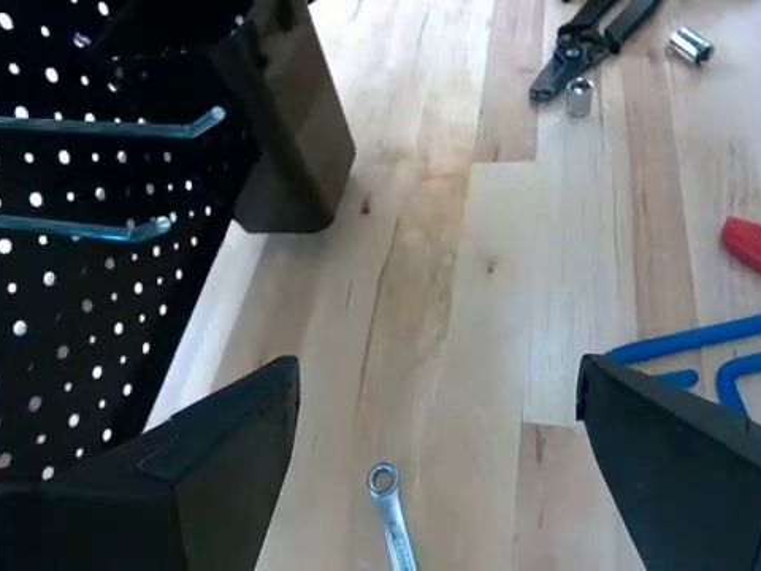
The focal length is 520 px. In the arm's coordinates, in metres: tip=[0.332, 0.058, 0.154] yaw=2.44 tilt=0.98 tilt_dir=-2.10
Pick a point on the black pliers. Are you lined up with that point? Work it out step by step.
Black pliers: pixel (584, 46)
Spot straight below the gripper: (508, 520)
Error right in the image: about 0.099 m
Error up in the image: about 0.324 m
Image right, in the arm's axes = (cos(yaw), sin(yaw)) = (cos(2.44), sin(2.44)) = (-0.764, 0.645)
Image up, in the arm's axes = (-sin(yaw), cos(yaw)) = (-0.645, -0.764)
Move = error right * image right + error up * image up = 0.099 * (-0.764, 0.645) + 0.324 * (-0.645, -0.764) = (-0.285, -0.184) m
Target = tip + move = (0.332, 0.058) + (-0.285, -0.184) = (0.047, -0.126) m
Length of the move = sqrt((-0.285)^2 + (-0.184)^2) = 0.339 m
Lined up (within 0.02 m)? 0.339 >= 0.02, so no
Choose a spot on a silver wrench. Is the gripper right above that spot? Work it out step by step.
Silver wrench: pixel (384, 475)
Spot straight below the gripper: (508, 520)
Error right in the image: about -0.059 m
Error up in the image: about 0.025 m
Image right, in the arm's axes = (cos(yaw), sin(yaw)) = (cos(2.44), sin(2.44)) = (-0.764, 0.645)
Image up, in the arm's axes = (-sin(yaw), cos(yaw)) = (-0.645, -0.764)
Move = error right * image right + error up * image up = -0.059 * (-0.764, 0.645) + 0.025 * (-0.645, -0.764) = (0.029, -0.057) m
Target = tip + move = (0.332, 0.058) + (0.029, -0.057) = (0.361, 0.001) m
Length of the move = sqrt(0.029^2 + (-0.057)^2) = 0.064 m
Lined up (within 0.02 m)? 0.064 >= 0.02, so no
